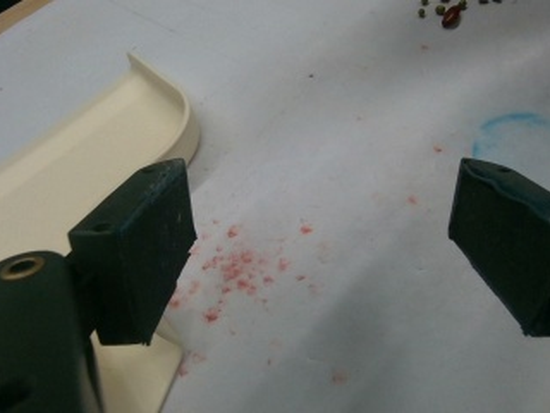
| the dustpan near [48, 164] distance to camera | 22.0 centimeters. |
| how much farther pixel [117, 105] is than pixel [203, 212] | 5.7 centimeters. |
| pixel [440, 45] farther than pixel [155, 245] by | 10.6 centimeters. |
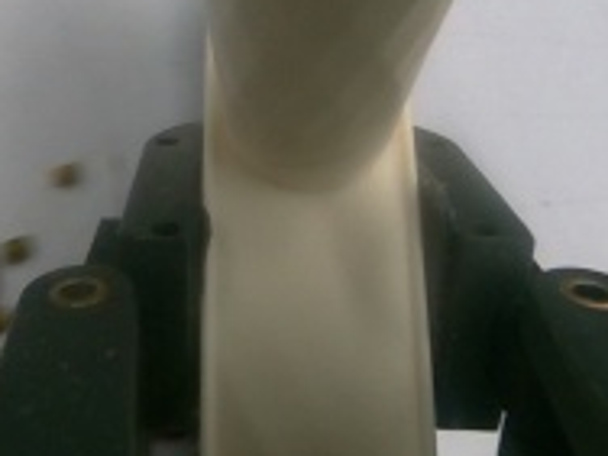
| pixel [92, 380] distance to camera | 6.0 centimeters. |
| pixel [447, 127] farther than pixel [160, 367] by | 12.9 centimeters. |
